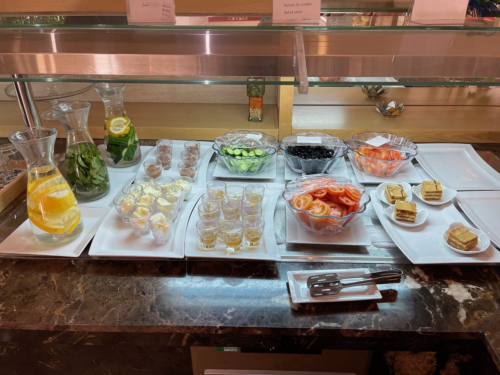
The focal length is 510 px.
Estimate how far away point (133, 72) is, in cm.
112.9
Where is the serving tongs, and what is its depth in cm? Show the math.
Position in the image: (340, 283)
Endpoints: (308, 286), (402, 274)
Span in pixels = sqrt((402 - 308)**2 + (286 - 274)**2) = 95 px
True span ~ 21.5 cm
Distance = focal length * true span / span in pixels = 510 * 21.5 / 95 = 115.4 cm
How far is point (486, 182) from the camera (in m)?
1.50
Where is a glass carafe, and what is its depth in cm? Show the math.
Position in the image: (47, 188)
Endpoints: (30, 127), (62, 243)
Span in pixels = sqrt((62 - 30)**2 + (243 - 127)**2) = 120 px
True span ~ 28.7 cm
Distance = focal length * true span / span in pixels = 510 * 28.7 / 120 = 122.0 cm
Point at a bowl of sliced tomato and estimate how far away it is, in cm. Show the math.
Position in the image: (324, 202)
Endpoints: (283, 197), (367, 203)
Span in pixels = sqrt((367 - 283)**2 + (203 - 197)**2) = 84 px
True span ~ 21.6 cm
Distance = focal length * true span / span in pixels = 510 * 21.6 / 84 = 131.1 cm
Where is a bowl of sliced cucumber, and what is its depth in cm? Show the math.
Position in the image: (245, 151)
Endpoints: (213, 149), (276, 151)
Span in pixels = sqrt((276 - 213)**2 + (151 - 149)**2) = 63 px
True span ~ 19.1 cm
Distance = focal length * true span / span in pixels = 510 * 19.1 / 63 = 154.6 cm
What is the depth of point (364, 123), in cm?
176.5
